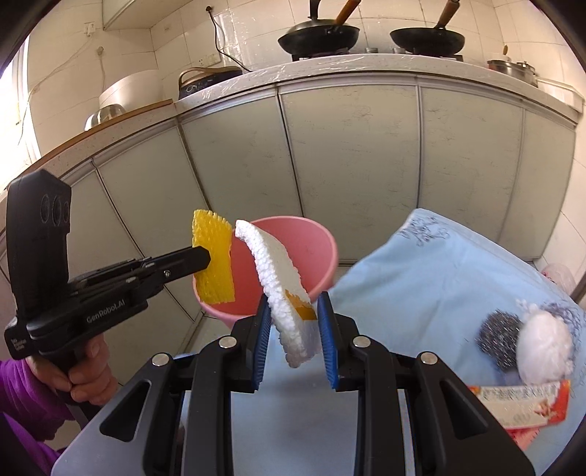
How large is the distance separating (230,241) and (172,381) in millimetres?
139

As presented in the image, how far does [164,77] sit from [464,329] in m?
1.762

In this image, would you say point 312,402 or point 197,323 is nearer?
point 312,402

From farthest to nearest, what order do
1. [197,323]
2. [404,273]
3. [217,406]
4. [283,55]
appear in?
[283,55] → [197,323] → [404,273] → [217,406]

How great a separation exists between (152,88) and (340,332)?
1072mm

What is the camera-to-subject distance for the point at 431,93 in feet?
1.396

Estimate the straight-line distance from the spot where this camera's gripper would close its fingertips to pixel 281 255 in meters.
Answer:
0.031

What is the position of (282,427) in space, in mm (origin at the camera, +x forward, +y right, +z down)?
(152, -10, 168)

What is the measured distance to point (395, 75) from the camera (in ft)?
1.406

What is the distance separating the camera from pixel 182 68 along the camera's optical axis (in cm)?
95.8

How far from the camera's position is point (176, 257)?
5.86 inches

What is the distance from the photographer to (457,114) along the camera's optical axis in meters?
0.432

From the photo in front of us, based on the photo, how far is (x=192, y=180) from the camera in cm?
75.6

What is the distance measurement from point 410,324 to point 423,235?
0.143 metres

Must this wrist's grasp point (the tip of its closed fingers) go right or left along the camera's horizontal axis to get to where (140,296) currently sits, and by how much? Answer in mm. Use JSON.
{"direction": "left", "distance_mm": 89}

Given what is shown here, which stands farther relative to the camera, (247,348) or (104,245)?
(104,245)

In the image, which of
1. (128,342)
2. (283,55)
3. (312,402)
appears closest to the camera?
(312,402)

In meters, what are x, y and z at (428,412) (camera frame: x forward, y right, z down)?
(0.044, 0.040, 0.052)

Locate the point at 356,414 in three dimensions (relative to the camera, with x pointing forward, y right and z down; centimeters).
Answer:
(15.1, 5.6, 15.3)

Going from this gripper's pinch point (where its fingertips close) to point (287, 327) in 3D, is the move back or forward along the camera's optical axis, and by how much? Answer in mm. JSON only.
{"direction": "back", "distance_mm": 29}

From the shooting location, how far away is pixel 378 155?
0.591m

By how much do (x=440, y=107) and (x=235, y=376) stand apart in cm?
70.2

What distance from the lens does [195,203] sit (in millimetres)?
782

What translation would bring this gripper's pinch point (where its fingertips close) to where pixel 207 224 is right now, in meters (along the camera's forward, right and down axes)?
(0.046, -0.072, -0.051)

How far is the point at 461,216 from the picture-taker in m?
0.623

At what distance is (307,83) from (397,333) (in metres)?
0.611
